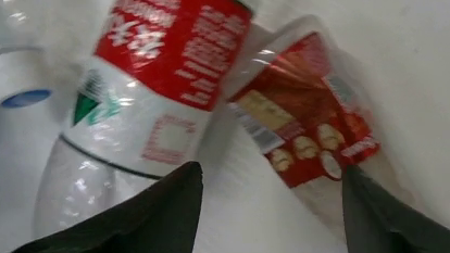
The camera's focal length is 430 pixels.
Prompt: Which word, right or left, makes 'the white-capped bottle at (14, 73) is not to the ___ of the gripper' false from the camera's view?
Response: left

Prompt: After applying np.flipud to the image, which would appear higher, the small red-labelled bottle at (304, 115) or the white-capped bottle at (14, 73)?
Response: the small red-labelled bottle

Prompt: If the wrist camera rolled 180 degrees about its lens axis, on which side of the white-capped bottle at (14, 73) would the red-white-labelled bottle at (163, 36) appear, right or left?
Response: left

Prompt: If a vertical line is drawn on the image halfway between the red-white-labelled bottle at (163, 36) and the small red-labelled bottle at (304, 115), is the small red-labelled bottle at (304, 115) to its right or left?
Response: right

